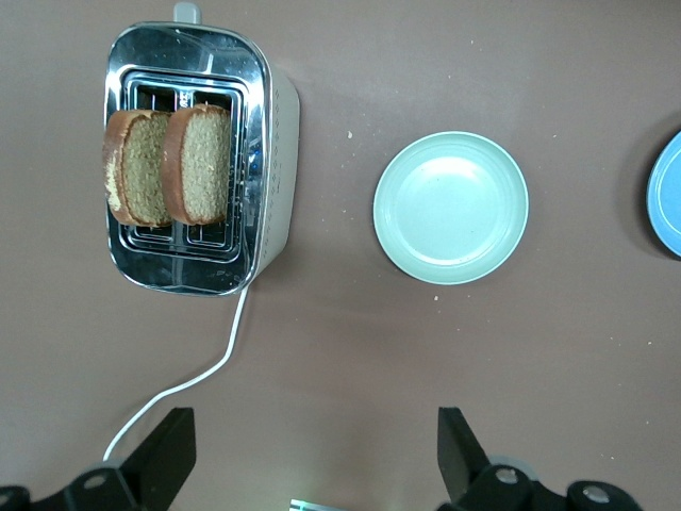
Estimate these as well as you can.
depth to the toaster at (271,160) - 39.4 centimeters.
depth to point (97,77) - 54.0 centimeters.
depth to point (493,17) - 50.1 centimeters.
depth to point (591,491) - 9.6 centimeters.
